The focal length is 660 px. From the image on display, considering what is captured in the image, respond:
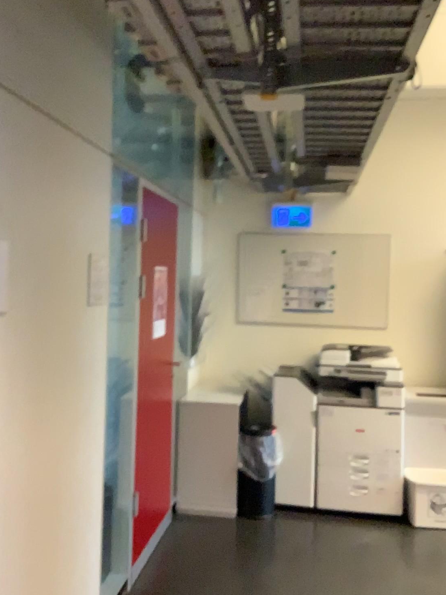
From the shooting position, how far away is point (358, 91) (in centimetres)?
234

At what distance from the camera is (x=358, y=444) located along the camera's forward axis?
15.0 feet

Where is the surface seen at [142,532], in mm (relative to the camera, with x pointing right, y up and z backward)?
(-443, -1295, -3659)

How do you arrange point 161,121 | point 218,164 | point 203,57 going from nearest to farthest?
point 203,57
point 218,164
point 161,121

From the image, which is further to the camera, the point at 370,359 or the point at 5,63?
the point at 370,359

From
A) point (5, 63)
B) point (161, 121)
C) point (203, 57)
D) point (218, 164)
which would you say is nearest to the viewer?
point (5, 63)

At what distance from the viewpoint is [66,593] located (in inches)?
99.8

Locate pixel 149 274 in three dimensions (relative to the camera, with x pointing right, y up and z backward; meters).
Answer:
(-0.40, 0.13, -3.50)

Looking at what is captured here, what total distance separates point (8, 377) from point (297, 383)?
312 cm

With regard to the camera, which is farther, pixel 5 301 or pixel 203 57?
pixel 203 57

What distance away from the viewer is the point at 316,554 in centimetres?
396

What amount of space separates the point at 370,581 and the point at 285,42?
2.92 meters

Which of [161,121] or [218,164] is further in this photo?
[161,121]

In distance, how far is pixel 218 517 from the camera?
14.8 ft

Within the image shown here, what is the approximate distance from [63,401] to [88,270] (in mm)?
548

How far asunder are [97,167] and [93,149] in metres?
0.08

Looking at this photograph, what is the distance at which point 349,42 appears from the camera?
190 cm

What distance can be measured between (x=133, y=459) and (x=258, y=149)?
1728mm

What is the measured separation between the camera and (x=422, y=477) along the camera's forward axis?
4510 mm

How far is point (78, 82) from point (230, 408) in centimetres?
265

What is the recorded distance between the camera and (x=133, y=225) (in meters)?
3.34

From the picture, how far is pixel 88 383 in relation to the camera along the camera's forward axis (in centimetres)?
273

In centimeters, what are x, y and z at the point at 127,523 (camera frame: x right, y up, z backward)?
(-49, -117, -343)
